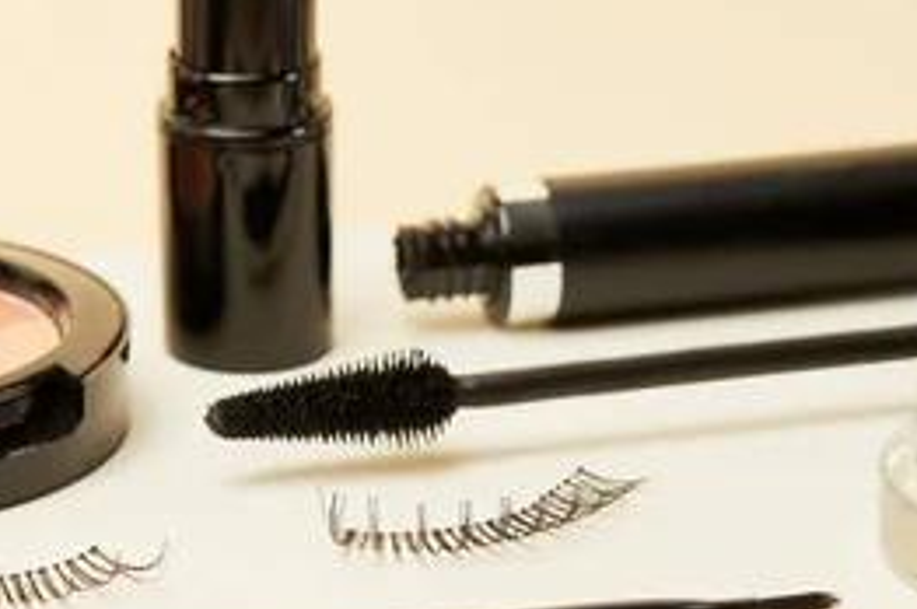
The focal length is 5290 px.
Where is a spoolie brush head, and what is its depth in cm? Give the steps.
Location: (344, 407)
Endpoints: (208, 421), (460, 393)
Apparent size = sqrt((460 - 208)^2 + (421 - 393)^2) = 254 px
Actual size: about 2.8 cm
Depth = focal length * actual size / apparent size = 5290 * 2.8 / 254 = 58.3 cm
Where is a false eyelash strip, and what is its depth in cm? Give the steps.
Location: (470, 523)
Endpoints: (330, 537), (638, 484)
Apparent size = sqrt((638 - 330)^2 + (537 - 484)^2) = 313 px
Actual size: about 3.4 cm
Depth = focal length * actual size / apparent size = 5290 * 3.4 / 313 = 57.5 cm
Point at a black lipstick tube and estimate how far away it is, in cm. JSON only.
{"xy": [246, 127], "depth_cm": 60.2}
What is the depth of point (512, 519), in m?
0.572
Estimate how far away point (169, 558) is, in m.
0.564
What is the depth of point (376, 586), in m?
0.558
